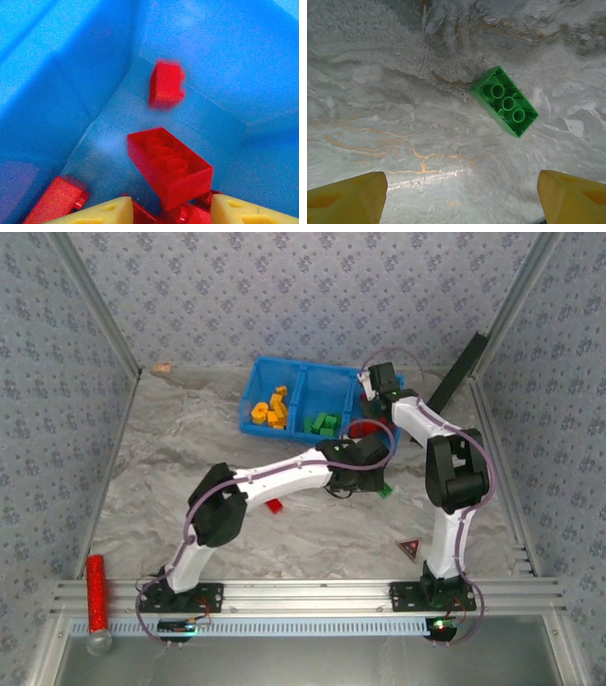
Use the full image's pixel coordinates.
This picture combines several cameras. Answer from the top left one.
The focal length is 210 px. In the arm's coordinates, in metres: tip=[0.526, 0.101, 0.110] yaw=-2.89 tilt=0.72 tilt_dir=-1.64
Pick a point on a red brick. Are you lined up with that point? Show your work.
Red brick: pixel (170, 167)
Going straight down, the gripper lands at: (169, 204)
Offset right in the picture ≈ 0.001 m
Offset up in the picture ≈ 0.017 m
Picture right, in the arm's axes = (cos(yaw), sin(yaw)) = (cos(-2.89), sin(-2.89)) = (-0.969, -0.249)
Picture up, in the arm's axes = (-sin(yaw), cos(yaw)) = (0.249, -0.969)
Move = offset right · picture right + offset up · picture up = 0.001 · (-0.969, -0.249) + 0.017 · (0.249, -0.969) = (0.003, -0.017) m
Target = tip + move = (0.526, 0.101) + (0.003, -0.017) = (0.529, 0.084) m
Distance to move = √(0.003² + (-0.017)²) = 0.017 m
Lined up (within 0.02 m)? 0.017 < 0.02, so yes
